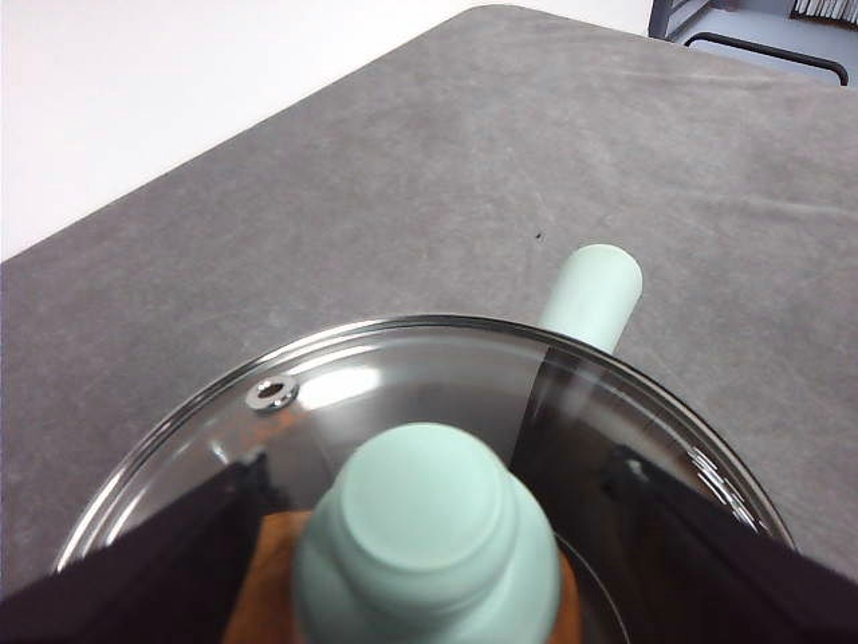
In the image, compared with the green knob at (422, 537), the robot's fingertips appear higher.
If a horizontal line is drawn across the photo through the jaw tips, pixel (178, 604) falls below it.
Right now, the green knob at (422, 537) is 27mm from the gripper tips.
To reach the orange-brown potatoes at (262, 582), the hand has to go left.
